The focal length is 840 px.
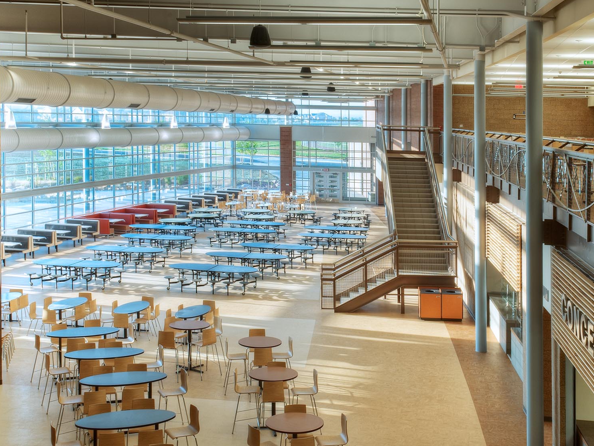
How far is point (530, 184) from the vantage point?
9.61m

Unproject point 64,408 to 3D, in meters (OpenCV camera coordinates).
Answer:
(-3.35, 2.67, 12.26)

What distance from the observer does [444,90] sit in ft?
66.7

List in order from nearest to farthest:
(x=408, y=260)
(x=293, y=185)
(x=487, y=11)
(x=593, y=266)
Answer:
(x=593, y=266) < (x=487, y=11) < (x=408, y=260) < (x=293, y=185)

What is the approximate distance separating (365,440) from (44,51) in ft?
38.7

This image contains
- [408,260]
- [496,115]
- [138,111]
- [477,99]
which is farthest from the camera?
[138,111]

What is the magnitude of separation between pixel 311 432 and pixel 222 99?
21741 millimetres

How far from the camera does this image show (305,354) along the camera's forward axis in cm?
1494

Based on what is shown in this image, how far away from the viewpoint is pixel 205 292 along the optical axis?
21.2 metres

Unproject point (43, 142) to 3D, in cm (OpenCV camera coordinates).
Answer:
(-617, -194, 2083)

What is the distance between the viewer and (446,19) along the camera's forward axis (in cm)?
1399

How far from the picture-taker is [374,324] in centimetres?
1768

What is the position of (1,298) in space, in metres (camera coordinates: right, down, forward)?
(-5.00, 1.28, 14.48)

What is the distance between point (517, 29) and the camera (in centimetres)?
1151

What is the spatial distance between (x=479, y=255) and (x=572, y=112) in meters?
12.1

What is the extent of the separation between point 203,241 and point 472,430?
68.1 ft

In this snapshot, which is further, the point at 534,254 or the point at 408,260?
the point at 408,260

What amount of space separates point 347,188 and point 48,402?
35870 mm

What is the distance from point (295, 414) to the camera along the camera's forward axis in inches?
382

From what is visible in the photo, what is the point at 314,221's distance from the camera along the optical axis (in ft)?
111

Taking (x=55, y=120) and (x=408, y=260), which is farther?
(x=55, y=120)

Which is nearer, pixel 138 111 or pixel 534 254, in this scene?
pixel 534 254

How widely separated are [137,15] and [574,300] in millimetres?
6840
